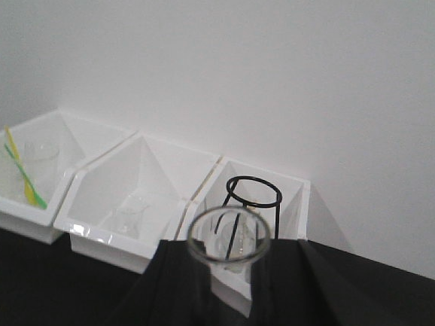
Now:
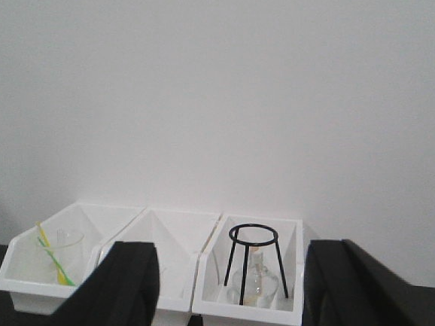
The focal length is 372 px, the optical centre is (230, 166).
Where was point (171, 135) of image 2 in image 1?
[179, 52]
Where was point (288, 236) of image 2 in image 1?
[292, 195]
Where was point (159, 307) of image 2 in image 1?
[132, 253]
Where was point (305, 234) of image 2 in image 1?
[311, 198]
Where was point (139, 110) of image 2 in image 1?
[146, 13]
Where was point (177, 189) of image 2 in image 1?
[176, 118]
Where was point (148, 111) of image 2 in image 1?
[157, 16]
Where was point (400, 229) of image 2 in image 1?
[417, 213]
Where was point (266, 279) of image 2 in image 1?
hidden
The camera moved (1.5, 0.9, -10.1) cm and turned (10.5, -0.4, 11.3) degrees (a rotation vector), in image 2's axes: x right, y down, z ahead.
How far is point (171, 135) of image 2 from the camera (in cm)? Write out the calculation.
In image 1: (179, 52)
Lens distortion: small
With the camera's turn undone = (179, 52) rotated by (-10.5, 0.4, -11.3) degrees = (169, 134)
Disparity in x = 169 - 171 = -2 px, too small to triangulate
Depth by eye ≈ 71.4 cm
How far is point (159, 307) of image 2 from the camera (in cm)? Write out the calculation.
In image 1: (132, 253)
Lens distortion: small
With the camera's turn undone = (132, 253) rotated by (-10.5, 0.4, -11.3) degrees = (155, 347)
Disparity in y = 347 - 307 = 40 px
Pixels from centre = 347 - 166 = 181 px
Depth = (focal length · move down - pixels from centre · move ahead) / disparity = (372 · 0.9 - 181 · (-10.1)) / 40 = (334.8 - (-1828.1)) / 40 = 2162.9 / 40 = 54.1 cm
